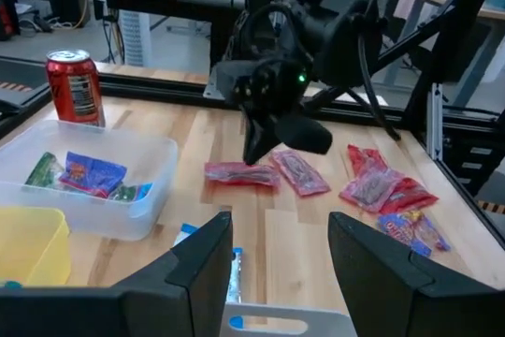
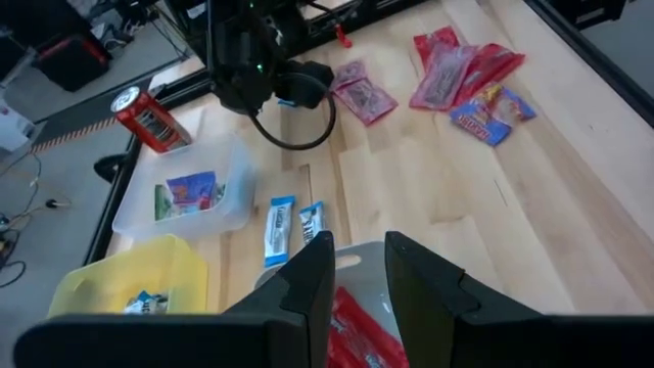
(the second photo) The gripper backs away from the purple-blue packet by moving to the right.
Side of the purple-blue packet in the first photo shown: left.
